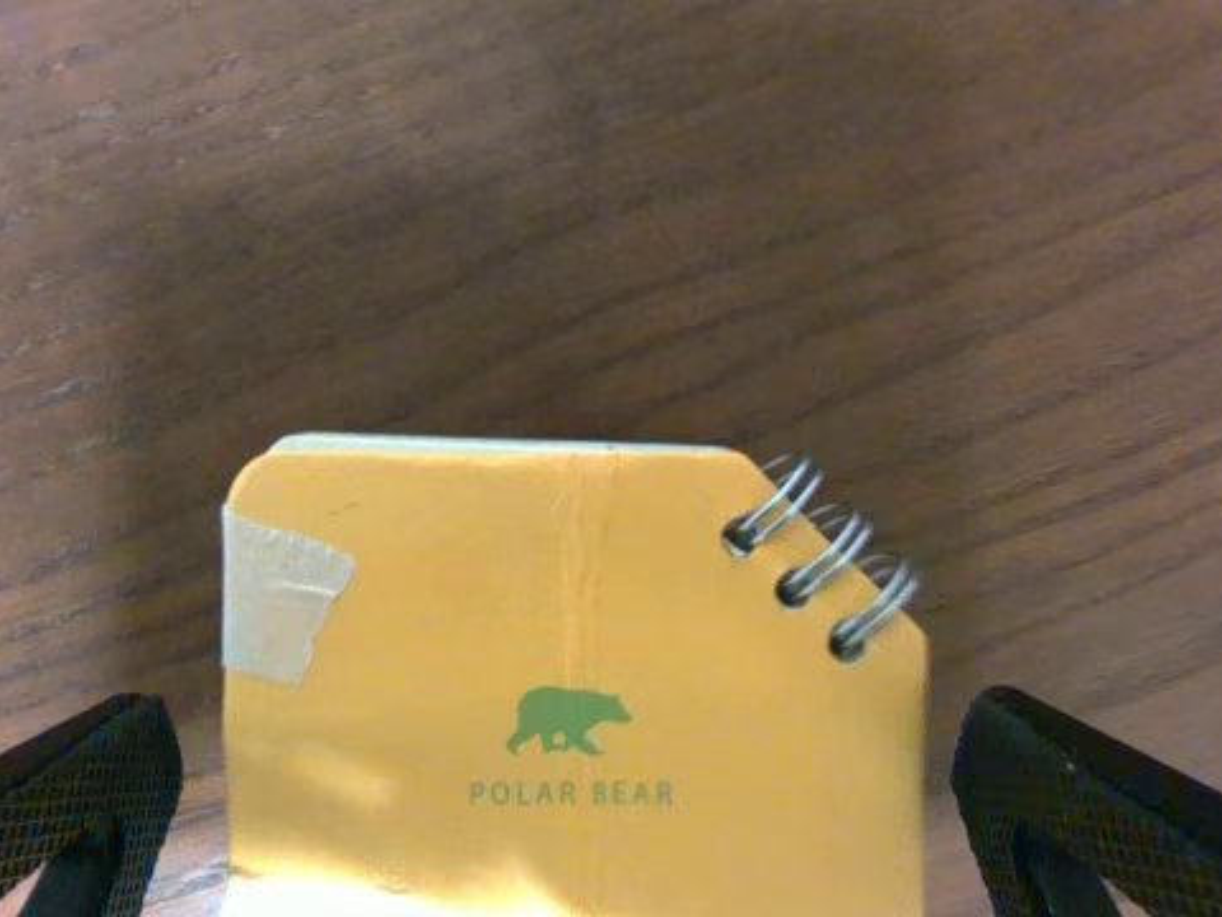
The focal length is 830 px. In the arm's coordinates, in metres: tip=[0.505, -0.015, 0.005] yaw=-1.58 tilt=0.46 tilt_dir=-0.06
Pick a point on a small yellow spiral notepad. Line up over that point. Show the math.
Small yellow spiral notepad: at (553, 727)
Spot straight below the gripper: (558, 758)
Error right in the image ~ 0.000 m
Error up in the image ~ 0.004 m
Image right, in the arm's axes = (cos(yaw), sin(yaw)) = (cos(-1.58), sin(-1.58)) = (-0.009, -1.000)
Image up, in the arm's axes = (-sin(yaw), cos(yaw)) = (1.000, -0.009)
Move = error right * image right + error up * image up = 0.000 * (-0.009, -1.000) + 0.004 * (1.000, -0.009) = (0.004, 0.000) m
New position = tip + move = (0.505, -0.015) + (0.004, 0.000) = (0.509, -0.015) m
Distance to move = sqrt(0.004**2 + 0.000**2) = 0.004 m
Already lined up (within 0.02 m)? 0.004 < 0.02, so yes
